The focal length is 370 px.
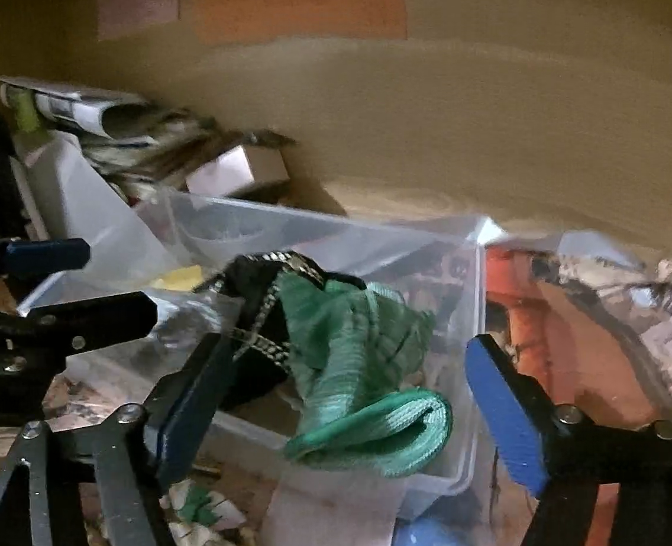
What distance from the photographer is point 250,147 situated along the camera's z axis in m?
0.303

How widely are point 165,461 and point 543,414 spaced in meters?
0.085

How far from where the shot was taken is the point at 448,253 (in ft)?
0.760

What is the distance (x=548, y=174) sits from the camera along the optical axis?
275mm

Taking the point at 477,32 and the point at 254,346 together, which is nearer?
the point at 254,346

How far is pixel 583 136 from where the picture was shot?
243 millimetres

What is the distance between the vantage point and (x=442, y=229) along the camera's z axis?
34.0cm

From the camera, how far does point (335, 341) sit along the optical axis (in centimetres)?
14.0

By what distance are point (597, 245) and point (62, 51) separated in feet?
2.346

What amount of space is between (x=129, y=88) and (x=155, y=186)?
189 mm

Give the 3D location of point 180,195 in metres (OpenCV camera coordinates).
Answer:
(-0.135, -0.065, 0.290)

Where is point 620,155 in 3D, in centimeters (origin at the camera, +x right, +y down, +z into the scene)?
(25.0, -9.9, 23.7)

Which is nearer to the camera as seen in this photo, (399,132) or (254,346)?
(254,346)

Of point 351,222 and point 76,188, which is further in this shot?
point 76,188

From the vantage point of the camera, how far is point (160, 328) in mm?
177

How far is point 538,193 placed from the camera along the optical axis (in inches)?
11.36

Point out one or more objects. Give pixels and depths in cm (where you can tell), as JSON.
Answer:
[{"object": "clear bin", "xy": [467, 306]}, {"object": "green sock", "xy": [363, 388], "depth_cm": 12.1}]

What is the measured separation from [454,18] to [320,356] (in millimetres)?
268
